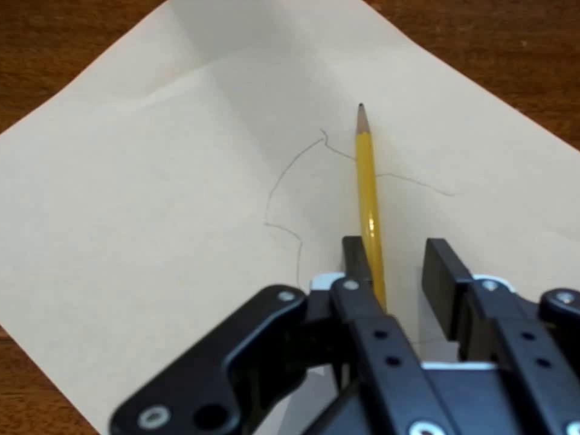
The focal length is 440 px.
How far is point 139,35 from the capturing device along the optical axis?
0.228 meters

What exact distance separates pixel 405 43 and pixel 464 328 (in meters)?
0.158

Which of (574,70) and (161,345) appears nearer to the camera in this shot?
(161,345)

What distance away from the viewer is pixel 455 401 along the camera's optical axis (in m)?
0.083

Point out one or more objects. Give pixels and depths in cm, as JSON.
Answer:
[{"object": "yellow pencil", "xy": [367, 200], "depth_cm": 19.0}]

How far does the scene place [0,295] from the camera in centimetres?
17.9

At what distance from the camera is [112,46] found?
22.6cm

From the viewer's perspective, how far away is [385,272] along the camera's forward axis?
0.181m

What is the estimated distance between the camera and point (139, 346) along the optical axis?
17.1 cm

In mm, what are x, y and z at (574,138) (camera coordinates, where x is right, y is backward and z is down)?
(136, -205, -38)

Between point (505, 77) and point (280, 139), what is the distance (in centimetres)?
12.0

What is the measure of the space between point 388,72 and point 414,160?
0.051 m

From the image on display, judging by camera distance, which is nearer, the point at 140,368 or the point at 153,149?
the point at 140,368

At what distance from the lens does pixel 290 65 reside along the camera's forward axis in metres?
0.222

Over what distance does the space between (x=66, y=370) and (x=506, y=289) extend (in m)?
0.155

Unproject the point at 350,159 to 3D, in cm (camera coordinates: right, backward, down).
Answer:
(2.8, -20.1, -2.6)

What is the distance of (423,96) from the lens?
21.4 centimetres

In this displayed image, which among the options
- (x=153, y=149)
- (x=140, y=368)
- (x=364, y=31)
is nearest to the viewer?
(x=140, y=368)
